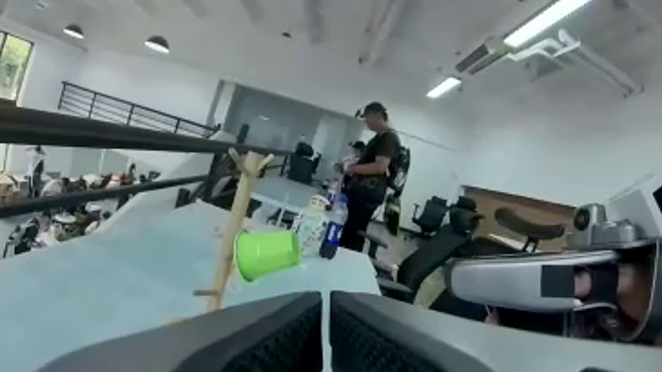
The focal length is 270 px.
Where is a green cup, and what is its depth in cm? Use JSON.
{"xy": [263, 251], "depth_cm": 35.6}
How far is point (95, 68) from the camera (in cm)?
544.5
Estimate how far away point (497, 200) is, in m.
4.48
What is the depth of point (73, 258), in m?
0.45
